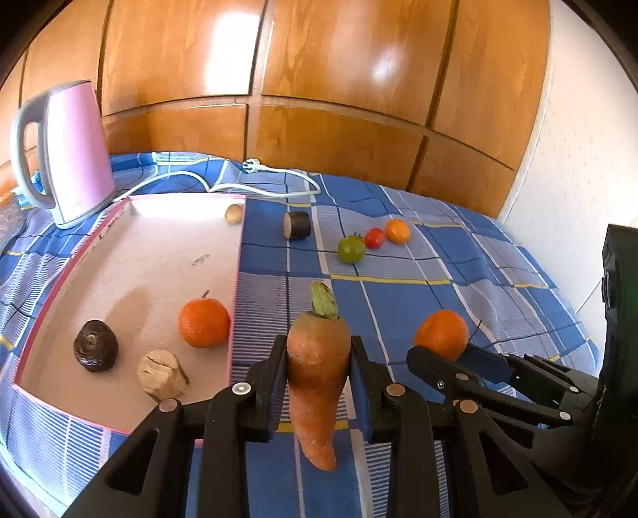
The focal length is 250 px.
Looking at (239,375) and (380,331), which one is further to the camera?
(380,331)

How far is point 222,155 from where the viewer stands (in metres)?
0.444

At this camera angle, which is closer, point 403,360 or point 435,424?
point 435,424

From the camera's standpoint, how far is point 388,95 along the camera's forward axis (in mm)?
392

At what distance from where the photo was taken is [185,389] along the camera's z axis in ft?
0.447

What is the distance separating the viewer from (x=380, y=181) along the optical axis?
53.0 centimetres

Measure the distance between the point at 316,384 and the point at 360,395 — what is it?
26 mm

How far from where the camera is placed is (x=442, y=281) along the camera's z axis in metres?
0.287

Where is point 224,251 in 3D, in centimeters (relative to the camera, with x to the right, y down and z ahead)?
(-10.2, -2.9, 25.7)

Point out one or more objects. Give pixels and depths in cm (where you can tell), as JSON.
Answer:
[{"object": "pink kettle", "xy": [66, 150]}, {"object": "small potato", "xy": [233, 213], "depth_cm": 29.1}, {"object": "pink tray", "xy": [237, 279]}, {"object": "dark round root", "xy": [96, 352]}, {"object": "orange carrot", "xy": [318, 383], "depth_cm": 10.0}]

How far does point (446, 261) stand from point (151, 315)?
1.232 feet

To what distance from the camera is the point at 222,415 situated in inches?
2.43

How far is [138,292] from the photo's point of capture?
18.8cm

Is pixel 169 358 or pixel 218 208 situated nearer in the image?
pixel 169 358

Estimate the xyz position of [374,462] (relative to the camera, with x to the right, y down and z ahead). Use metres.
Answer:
(0.038, 0.120, 0.123)

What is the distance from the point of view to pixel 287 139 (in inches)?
17.50

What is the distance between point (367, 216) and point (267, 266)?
20.3 cm

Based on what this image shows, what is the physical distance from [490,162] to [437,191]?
20.7 cm
